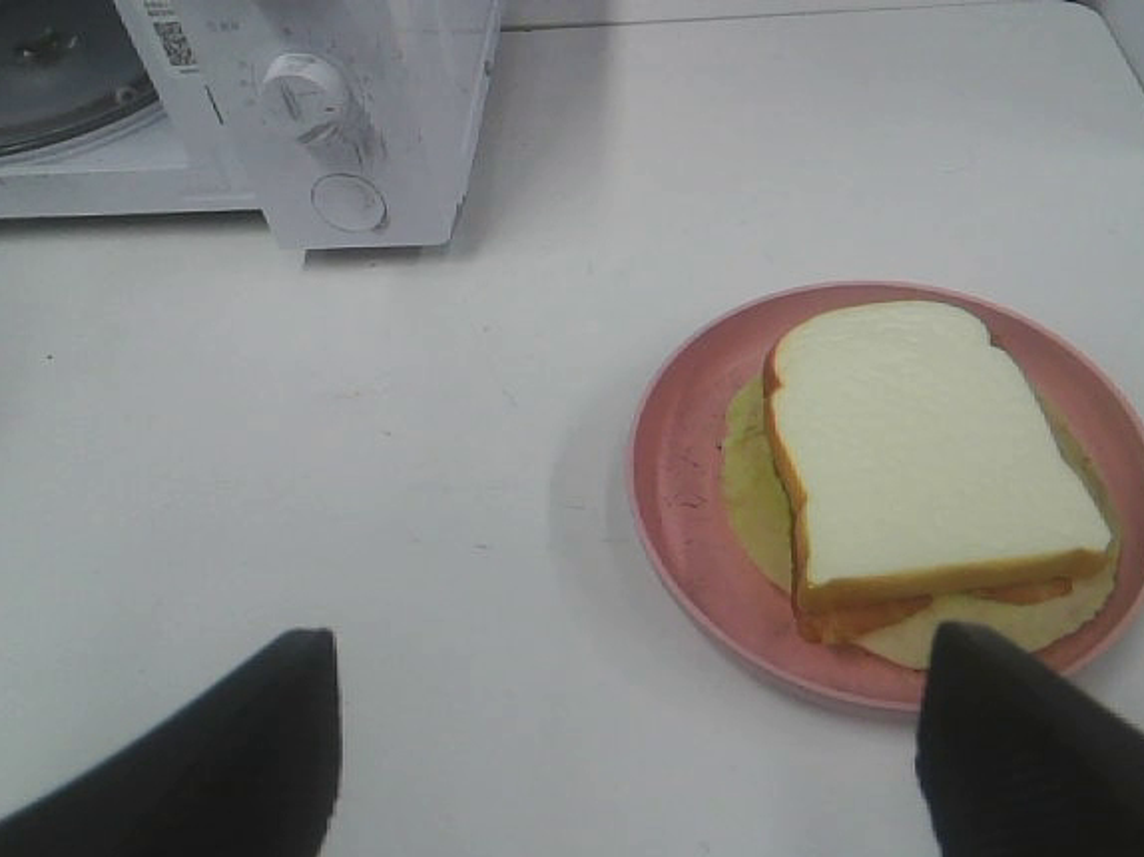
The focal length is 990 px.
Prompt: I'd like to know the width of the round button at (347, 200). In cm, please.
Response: Approx. 3.5cm.

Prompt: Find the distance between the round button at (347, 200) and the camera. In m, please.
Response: Approx. 0.501m.

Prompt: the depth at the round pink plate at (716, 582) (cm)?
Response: Approx. 38.4cm.

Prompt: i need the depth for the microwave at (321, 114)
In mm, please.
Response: Approx. 445mm.

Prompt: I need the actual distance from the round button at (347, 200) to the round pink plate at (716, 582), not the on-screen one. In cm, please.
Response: Approx. 27.4cm.

